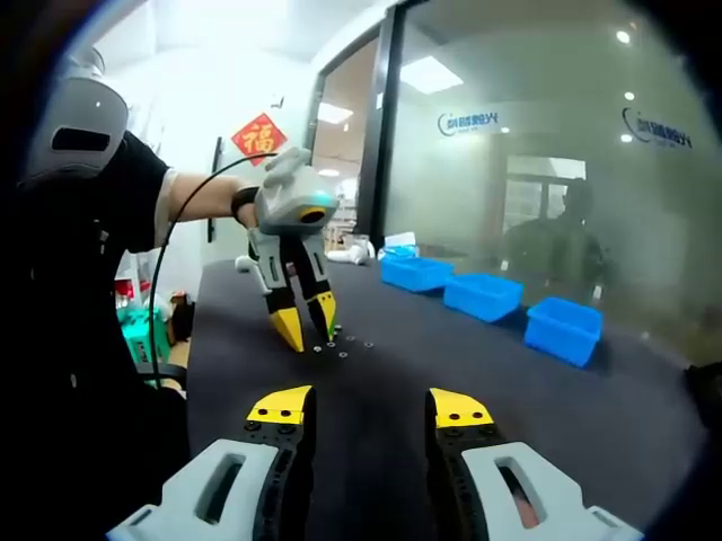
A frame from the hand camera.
Query: How far away from the viewer does the spot at pixel x=235, y=417 sit? Use millimetres.
Result: 134 mm
Query: What's the distance from my viewpoint to the spot at pixel x=325, y=281? Use millimetres.
Result: 270 mm
Query: Order the spot at pixel x=280, y=201 and the spot at pixel x=302, y=86 by distance to the camera: which is closest?
Result: The spot at pixel x=280, y=201
Query: Can you tell me whether the spot at pixel x=571, y=220 or the spot at pixel x=219, y=373 is closer to the camera?
Result: The spot at pixel x=219, y=373
Query: Does the spot at pixel x=336, y=453 lie beyond 300 mm of the camera?
Result: No
